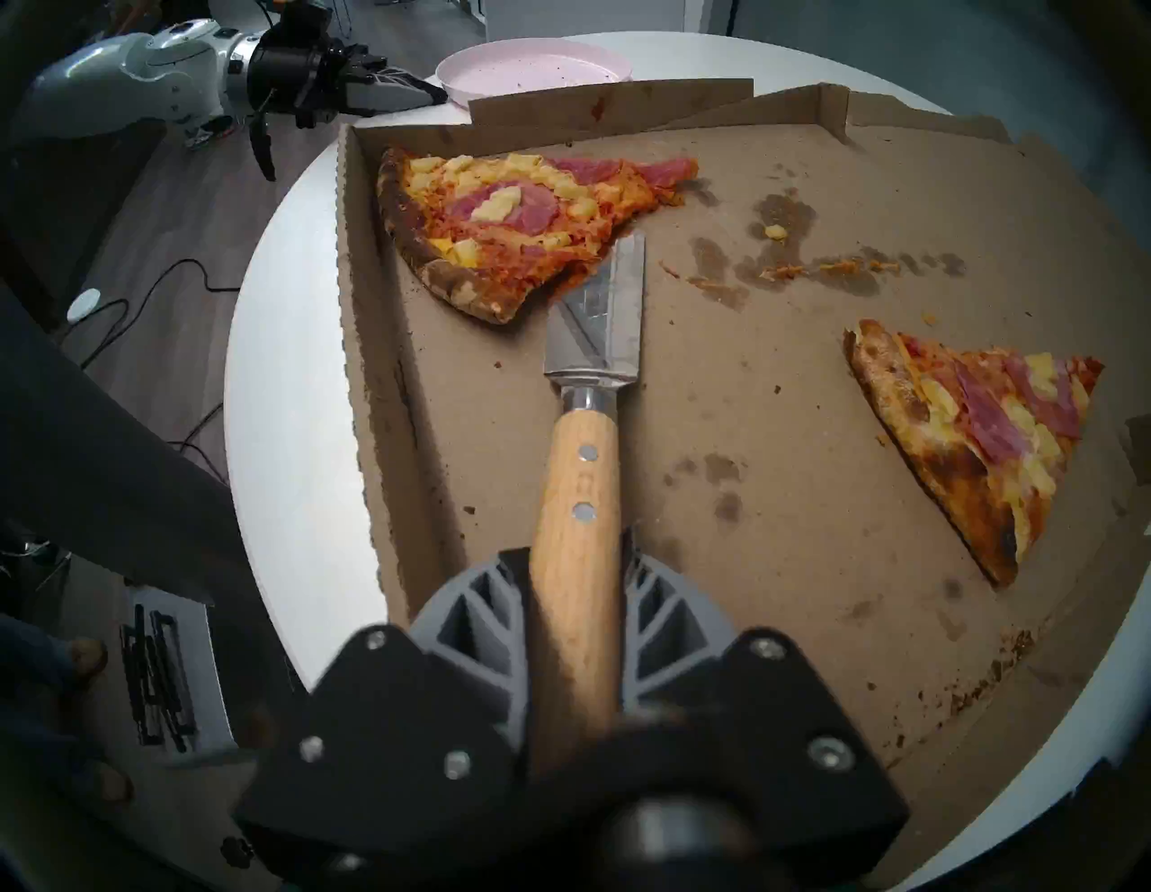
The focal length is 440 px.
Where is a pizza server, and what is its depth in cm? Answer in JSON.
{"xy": [593, 320], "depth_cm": 20.1}
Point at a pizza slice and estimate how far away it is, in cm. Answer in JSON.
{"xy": [985, 425], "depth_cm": 17.3}
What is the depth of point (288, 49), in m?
0.288
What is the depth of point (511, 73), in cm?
40.0
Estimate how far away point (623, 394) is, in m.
0.198
